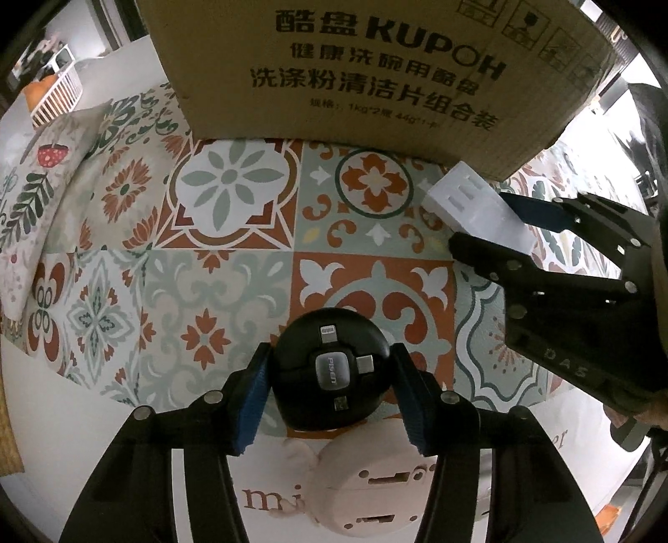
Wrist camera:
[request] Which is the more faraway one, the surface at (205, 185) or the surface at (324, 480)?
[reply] the surface at (205, 185)
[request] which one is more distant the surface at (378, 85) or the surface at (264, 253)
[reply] the surface at (264, 253)
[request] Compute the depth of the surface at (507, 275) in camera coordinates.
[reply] 9.5 centimetres
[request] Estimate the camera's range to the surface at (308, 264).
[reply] 13.6 centimetres
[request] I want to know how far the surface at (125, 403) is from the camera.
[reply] 11.0 centimetres
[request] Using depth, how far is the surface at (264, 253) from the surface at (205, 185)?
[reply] 6.5 centimetres
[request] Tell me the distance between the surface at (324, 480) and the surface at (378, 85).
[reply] 18.2 centimetres
